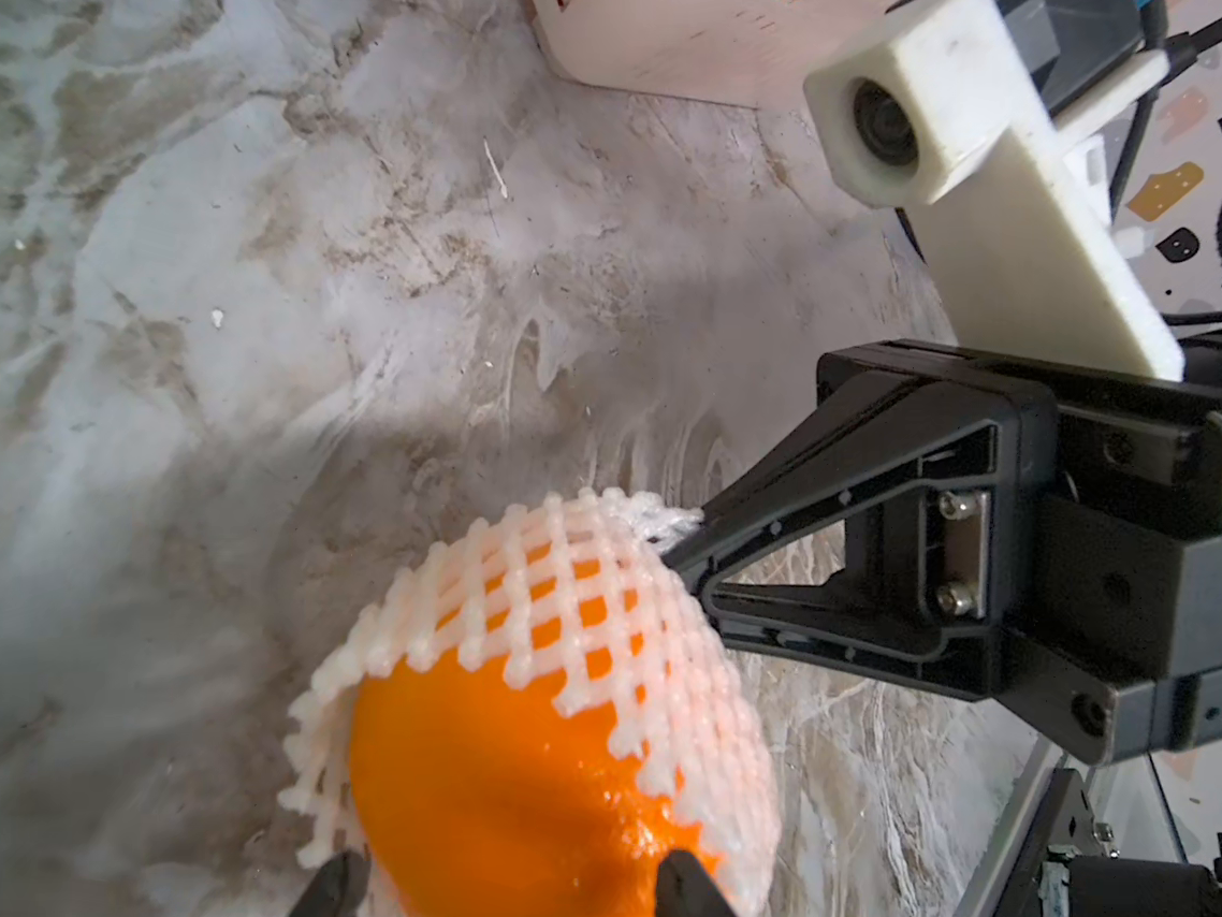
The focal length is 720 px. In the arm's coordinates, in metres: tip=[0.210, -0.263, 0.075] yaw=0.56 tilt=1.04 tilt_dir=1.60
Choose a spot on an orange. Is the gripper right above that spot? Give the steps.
Orange: at (514, 830)
Going straight down, the gripper lands at: (495, 890)
Offset right in the image ≈ 0.002 m
Offset up in the image ≈ 0.007 m
Image right, in the arm's axes = (cos(yaw), sin(yaw)) = (cos(0.56), sin(0.56)) = (0.847, 0.531)
Image up, in the arm's axes = (-sin(yaw), cos(yaw)) = (-0.531, 0.847)
Move = offset right × image right + offset up × image up = 0.002 × (0.847, 0.531) + 0.007 × (-0.531, 0.847) = (-0.002, 0.007) m
New position = tip + move = (0.210, -0.263) + (-0.002, 0.007) = (0.208, -0.256) m
Distance to move = √((-0.002)² + 0.007²) = 0.007 m
Lined up (within 0.02 m)? 0.007 < 0.02, so yes
